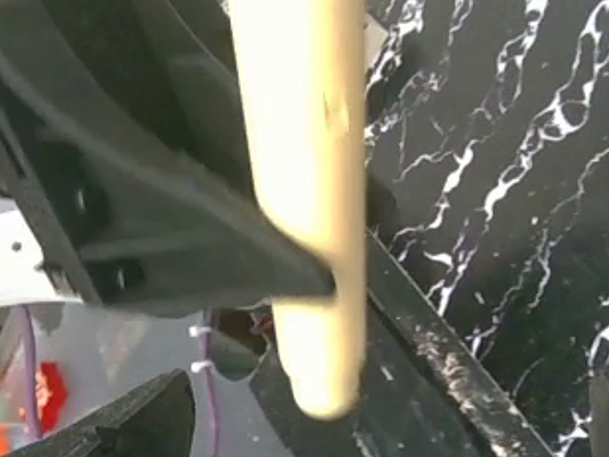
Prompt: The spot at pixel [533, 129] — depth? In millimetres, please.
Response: 419 millimetres.

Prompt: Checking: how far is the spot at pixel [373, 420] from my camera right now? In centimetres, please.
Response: 48.1 centimetres.

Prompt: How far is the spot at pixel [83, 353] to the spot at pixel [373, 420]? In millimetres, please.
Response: 406 millimetres.

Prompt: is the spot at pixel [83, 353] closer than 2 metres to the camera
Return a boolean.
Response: True

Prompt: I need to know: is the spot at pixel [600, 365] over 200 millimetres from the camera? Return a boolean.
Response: True

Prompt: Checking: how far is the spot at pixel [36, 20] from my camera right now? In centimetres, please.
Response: 21.9 centimetres.

